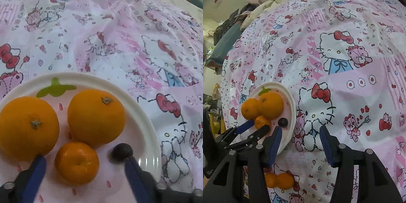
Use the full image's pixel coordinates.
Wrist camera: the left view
Tell me the distance between the camera and the small mandarin at 76,163. Use centimetres.
=> ~12.0 centimetres
For my lab report, what is the width of the small mandarin at 76,163? Use centimetres.
=> ~4.1 centimetres
What's the depth to the white plate at 149,133? Use centimetres.
=> ~15.9 centimetres
